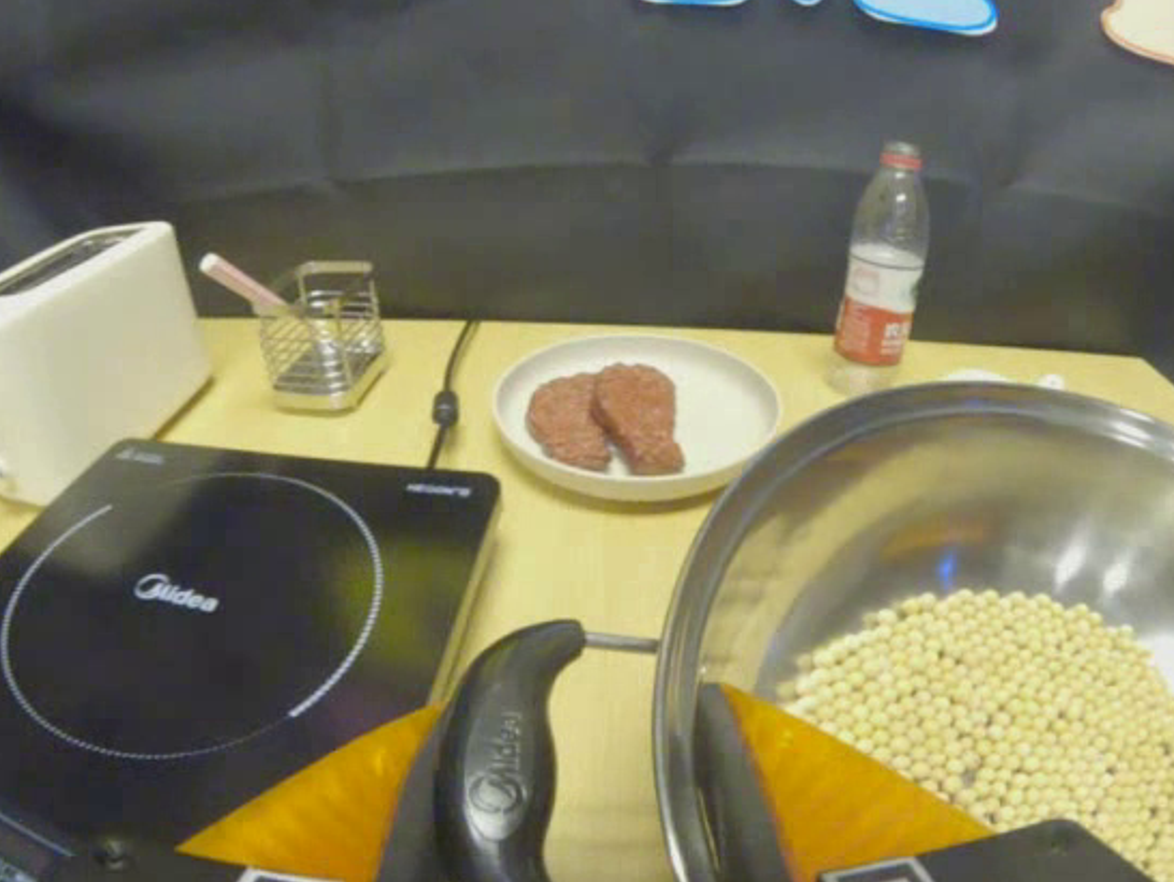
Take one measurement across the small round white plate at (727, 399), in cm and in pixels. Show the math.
Actual size: about 21.1 cm
Edges: (495, 418), (779, 418)
Size in the image = 779 - 495 = 284 px
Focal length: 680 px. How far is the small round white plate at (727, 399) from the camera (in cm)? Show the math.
Distance = focal length * actual size / size in the image = 680 * 21.1 / 284 = 50.5 cm
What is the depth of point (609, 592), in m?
0.371
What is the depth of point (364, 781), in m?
0.105
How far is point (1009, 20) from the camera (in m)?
0.431
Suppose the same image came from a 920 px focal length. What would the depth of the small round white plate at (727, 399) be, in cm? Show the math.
Distance = focal length * actual size / size in the image = 920 * 21.1 / 284 = 68.4 cm
